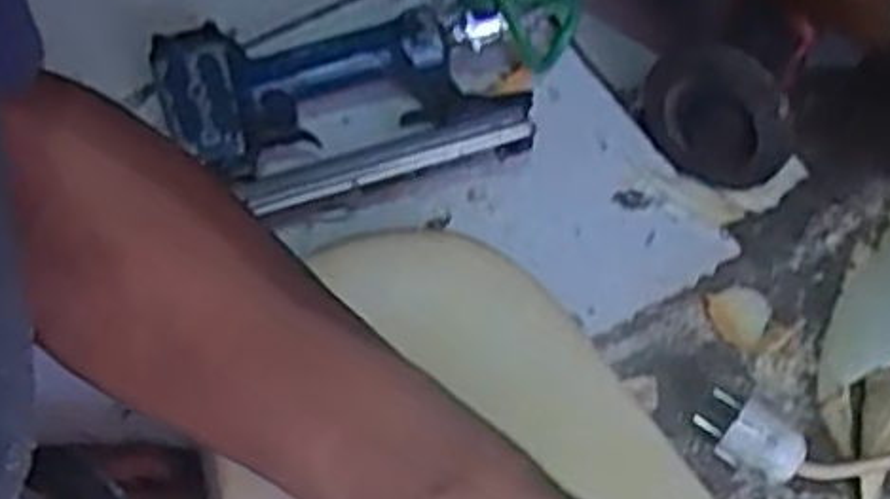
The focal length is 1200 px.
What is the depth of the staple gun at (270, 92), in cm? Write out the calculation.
Edge pixels: (163, 123), (531, 92)
Actual size ≈ 22.0 cm
Size in pixels = √((531 − 163)² + (123 − 92)²) = 369 px
Depth = focal length × actual size / size in pixels = 1200 × 22.0 / 369 = 71.5 cm
